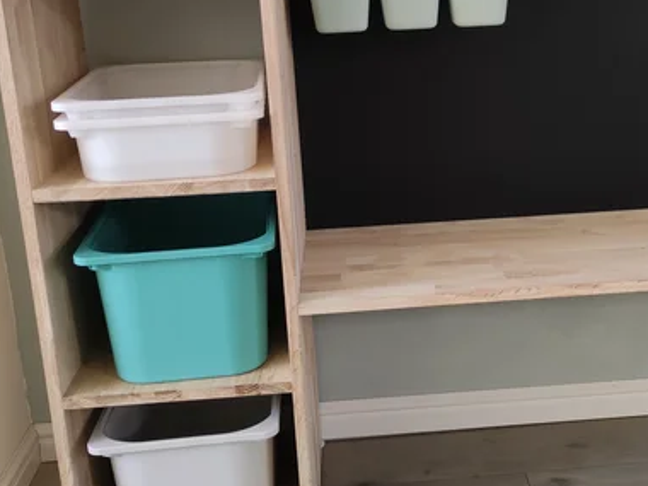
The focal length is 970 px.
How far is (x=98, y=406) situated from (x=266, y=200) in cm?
53

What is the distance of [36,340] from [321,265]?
0.75 metres

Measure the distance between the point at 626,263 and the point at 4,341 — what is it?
1310 millimetres

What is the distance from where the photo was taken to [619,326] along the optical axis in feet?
7.26

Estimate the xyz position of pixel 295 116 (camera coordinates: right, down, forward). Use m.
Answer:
(-0.06, -0.26, 1.98)

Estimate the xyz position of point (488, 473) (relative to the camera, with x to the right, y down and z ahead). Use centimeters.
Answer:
(36, 50, 211)

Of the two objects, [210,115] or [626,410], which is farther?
[626,410]

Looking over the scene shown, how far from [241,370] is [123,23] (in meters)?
0.76

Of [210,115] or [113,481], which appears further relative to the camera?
[113,481]

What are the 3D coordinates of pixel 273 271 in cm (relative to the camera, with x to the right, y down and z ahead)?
(-11, 6, 216)

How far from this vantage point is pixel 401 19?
1760mm

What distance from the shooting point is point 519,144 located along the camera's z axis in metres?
2.04

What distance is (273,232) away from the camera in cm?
172

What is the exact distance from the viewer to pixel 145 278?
1700 mm

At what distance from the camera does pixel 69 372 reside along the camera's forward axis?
1805mm

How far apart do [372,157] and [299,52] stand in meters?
0.27

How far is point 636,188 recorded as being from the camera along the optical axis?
2.06 metres

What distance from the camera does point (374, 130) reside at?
203 centimetres

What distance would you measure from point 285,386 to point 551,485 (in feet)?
2.22

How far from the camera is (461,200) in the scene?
2075 mm

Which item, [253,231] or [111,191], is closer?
[111,191]
